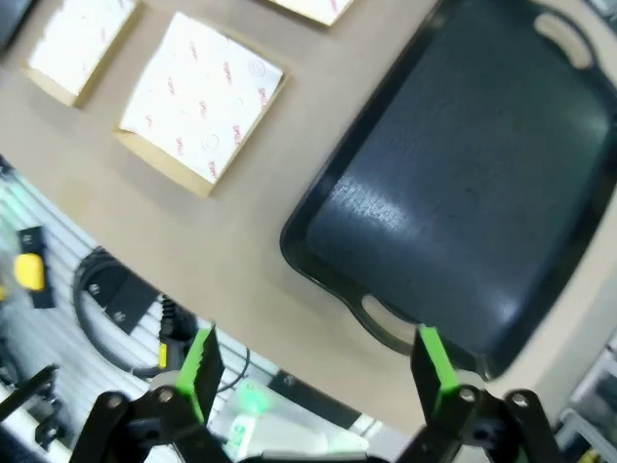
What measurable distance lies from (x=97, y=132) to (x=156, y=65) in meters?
0.107

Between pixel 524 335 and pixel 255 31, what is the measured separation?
0.425m

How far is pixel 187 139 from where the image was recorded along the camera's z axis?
1.083 ft

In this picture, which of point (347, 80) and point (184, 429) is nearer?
point (184, 429)

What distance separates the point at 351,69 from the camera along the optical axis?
31.8 centimetres

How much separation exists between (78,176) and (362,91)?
32.1cm

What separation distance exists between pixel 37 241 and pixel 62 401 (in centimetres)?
31.6

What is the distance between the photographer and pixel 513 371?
352 mm

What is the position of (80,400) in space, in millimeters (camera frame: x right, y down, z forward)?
(-444, 325, 531)

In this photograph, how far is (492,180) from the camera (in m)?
0.321

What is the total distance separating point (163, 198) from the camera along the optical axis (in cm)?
34.0

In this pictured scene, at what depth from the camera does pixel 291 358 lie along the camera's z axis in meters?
0.355

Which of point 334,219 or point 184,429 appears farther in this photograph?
point 334,219

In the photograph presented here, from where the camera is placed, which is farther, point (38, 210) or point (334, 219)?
point (38, 210)

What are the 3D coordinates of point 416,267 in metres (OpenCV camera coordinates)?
(0.105, 0.035, 0.335)

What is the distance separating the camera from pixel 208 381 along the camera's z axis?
11.3cm

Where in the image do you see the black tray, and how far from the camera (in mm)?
(465, 191), 323 mm

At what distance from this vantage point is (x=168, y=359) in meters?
0.472
